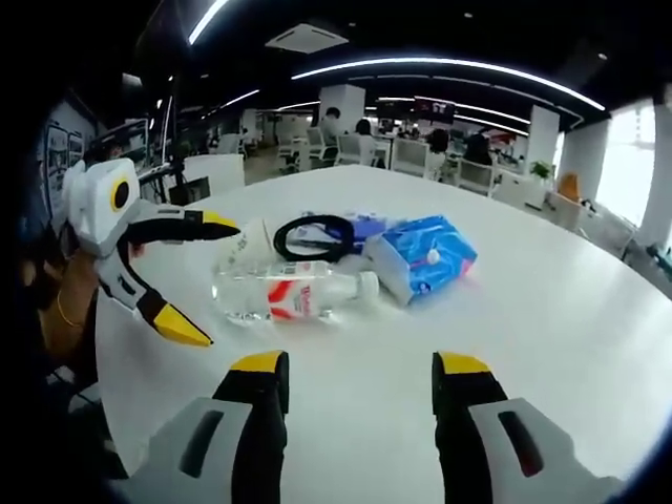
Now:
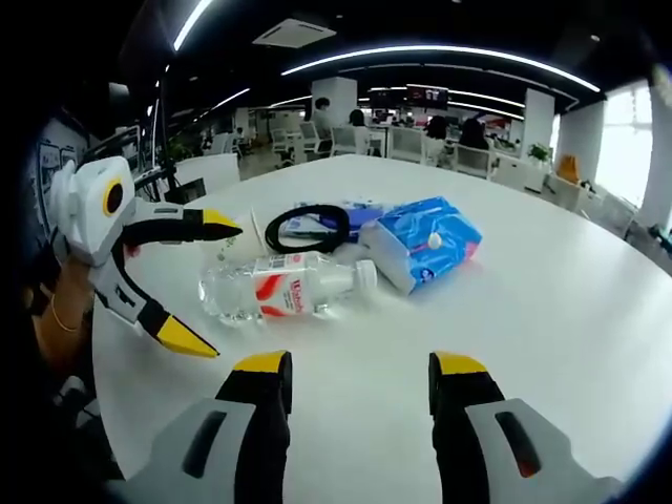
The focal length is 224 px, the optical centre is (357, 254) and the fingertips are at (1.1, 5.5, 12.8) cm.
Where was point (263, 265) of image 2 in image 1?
[274, 270]
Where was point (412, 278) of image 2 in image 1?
[410, 290]
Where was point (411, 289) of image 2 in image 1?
[408, 300]
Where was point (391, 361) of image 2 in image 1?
[389, 365]
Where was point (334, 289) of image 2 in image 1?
[339, 296]
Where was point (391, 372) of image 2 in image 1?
[389, 374]
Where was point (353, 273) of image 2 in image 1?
[357, 282]
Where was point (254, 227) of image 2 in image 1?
[265, 234]
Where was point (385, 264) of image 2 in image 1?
[387, 276]
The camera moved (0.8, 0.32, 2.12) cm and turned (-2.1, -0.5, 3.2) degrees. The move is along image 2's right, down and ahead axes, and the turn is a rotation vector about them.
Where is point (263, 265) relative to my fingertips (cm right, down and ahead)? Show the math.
Same point in image 1: (274, 270)
Lens distortion: too large to triangulate
Depth ≈ 20.9 cm
Right of the camera ≈ -9.4 cm
Down from the camera ≈ 1.0 cm
From the fingertips = (right, down, depth) − fingertips = (-9.4, 1.0, 20.9) − (1.1, 5.5, 12.8) = (-10.5, -4.5, 8.1) cm
Between the fingers? no
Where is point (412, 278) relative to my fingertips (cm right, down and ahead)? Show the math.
Same point in image 1: (410, 290)
Lens distortion: small
Without the rotation = (410, 290) rotated by (2.1, 0.5, -3.2) degrees = (413, 279)
Parallax in x = 413 − 412 = 1 px, too small to triangulate
Depth ≈ 23.6 cm
Right of the camera = (x − centre x) × depth ÷ focal length = (412 − 357) × 23.6 ÷ 224 = 5.8 cm
Down from the camera = (y − centre y) × depth ÷ focal length = (278 − 254) × 23.6 ÷ 224 = 2.5 cm
From the fingertips = (right, down, depth) − fingertips = (5.8, 2.5, 23.6) − (1.1, 5.5, 12.8) = (4.7, -3.0, 10.8) cm
Between the fingers? no
